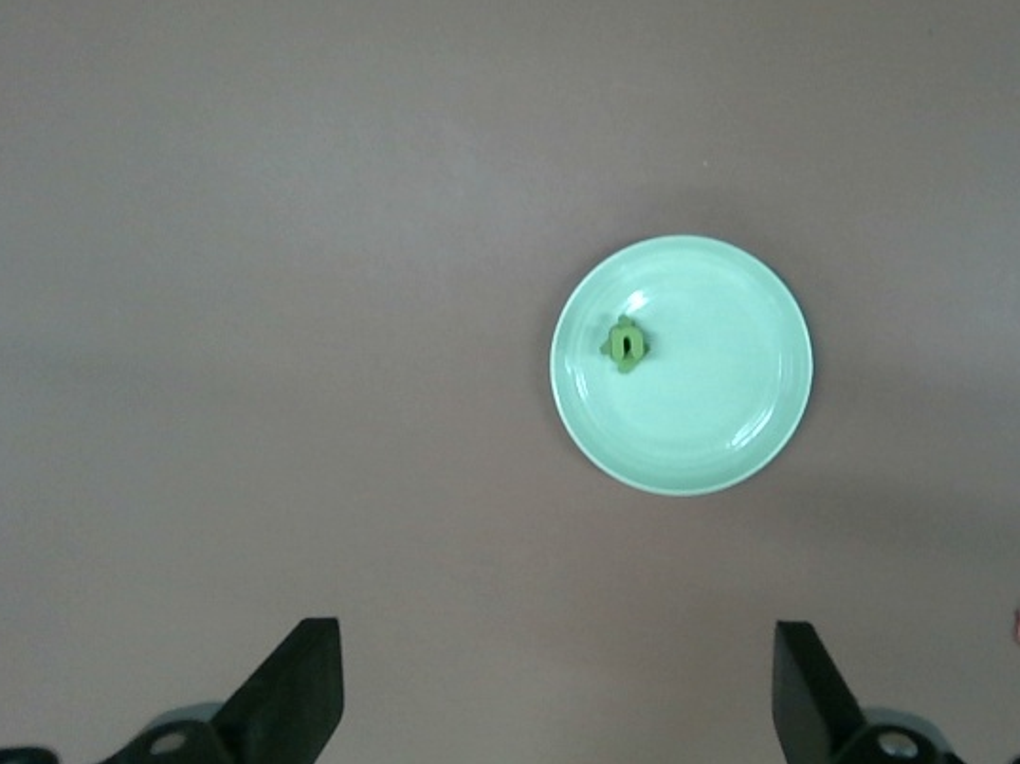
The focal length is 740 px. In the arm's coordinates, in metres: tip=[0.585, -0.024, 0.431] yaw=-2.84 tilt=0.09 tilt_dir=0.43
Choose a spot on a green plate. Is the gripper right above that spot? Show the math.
Green plate: pixel (683, 423)
Spot straight below the gripper: (637, 409)
Error right in the picture ≈ 0.036 m
Error up in the picture ≈ -0.012 m
Picture right, in the arm's axes = (cos(yaw), sin(yaw)) = (cos(-2.84), sin(-2.84)) = (-0.955, -0.297)
Picture up, in the arm's axes = (-sin(yaw), cos(yaw)) = (0.297, -0.955)
Move = error right × picture right + error up × picture up = 0.036 × (-0.955, -0.297) + (-0.012) × (0.297, -0.955) = (-0.038, 0.001) m
Target = tip + move = (0.585, -0.024) + (-0.038, 0.001) = (0.547, -0.023) m
Distance to move = √((-0.038)² + 0.001²) = 0.038 m
Lined up (within 0.02 m)? 0.038 ≥ 0.02, so no
